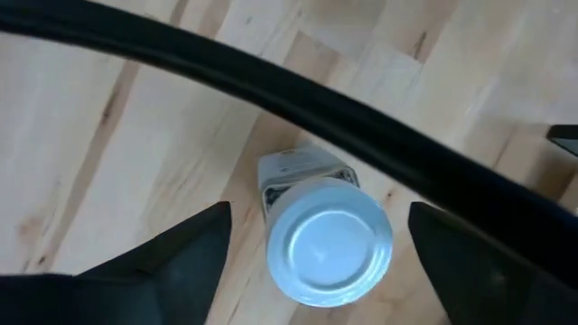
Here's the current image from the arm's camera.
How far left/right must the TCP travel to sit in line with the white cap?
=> Right: 0.2 cm.
